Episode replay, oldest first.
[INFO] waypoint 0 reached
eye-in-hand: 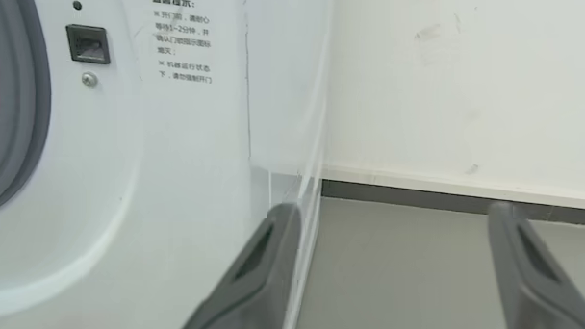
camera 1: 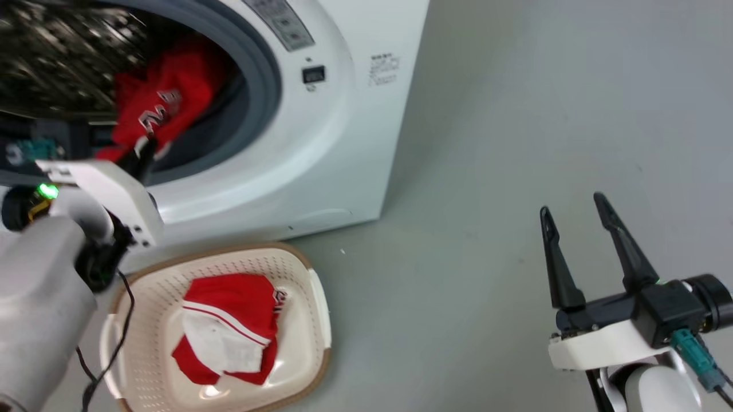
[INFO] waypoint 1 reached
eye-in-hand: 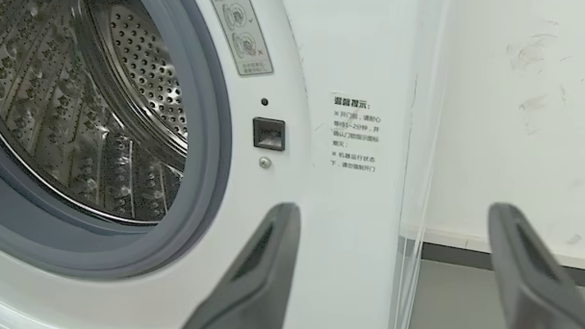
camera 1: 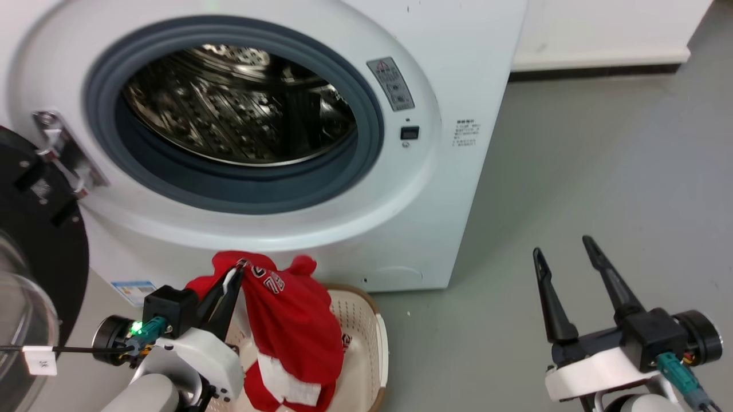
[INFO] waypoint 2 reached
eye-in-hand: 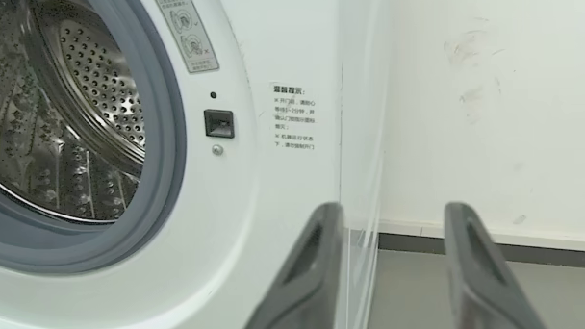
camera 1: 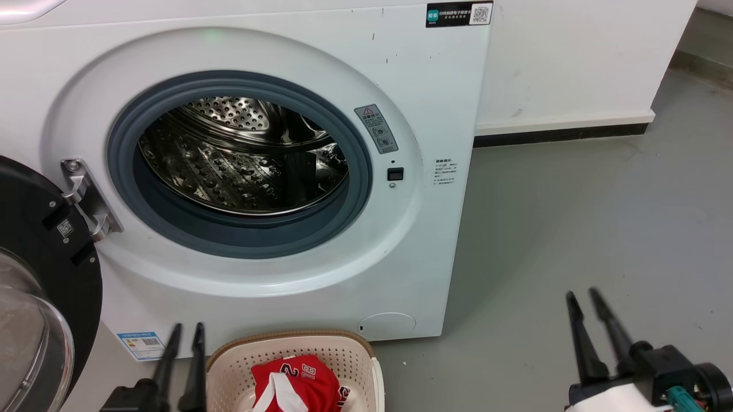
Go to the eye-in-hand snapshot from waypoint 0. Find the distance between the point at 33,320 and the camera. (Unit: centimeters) Roughly 43.5 centimetres
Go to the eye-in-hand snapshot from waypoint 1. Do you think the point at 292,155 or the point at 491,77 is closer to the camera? The point at 292,155
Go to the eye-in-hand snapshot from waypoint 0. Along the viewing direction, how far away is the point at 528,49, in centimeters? Roughly 82.3 centimetres
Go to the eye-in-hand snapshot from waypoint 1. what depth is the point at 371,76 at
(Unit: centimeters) Roughly 28.2 centimetres
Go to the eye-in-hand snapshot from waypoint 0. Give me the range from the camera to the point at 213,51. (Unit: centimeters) Roughly 28.5 centimetres
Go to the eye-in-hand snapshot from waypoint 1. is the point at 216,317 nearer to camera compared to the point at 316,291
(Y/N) Y
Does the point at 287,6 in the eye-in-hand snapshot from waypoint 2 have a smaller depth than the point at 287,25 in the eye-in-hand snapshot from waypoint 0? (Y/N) Y
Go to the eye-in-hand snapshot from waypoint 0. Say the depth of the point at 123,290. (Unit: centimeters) Roughly 39.7 centimetres
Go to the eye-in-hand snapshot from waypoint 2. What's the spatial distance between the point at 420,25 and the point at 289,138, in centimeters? Roughly 63.1 centimetres
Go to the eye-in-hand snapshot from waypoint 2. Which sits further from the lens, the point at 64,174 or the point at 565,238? The point at 565,238
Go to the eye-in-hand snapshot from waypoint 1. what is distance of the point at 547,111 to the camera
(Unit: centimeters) Roughly 81.3 centimetres
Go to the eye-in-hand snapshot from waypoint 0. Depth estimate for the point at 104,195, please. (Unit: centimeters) Roughly 37.4 centimetres
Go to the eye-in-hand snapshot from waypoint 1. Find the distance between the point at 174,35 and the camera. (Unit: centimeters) Roughly 33.4 centimetres
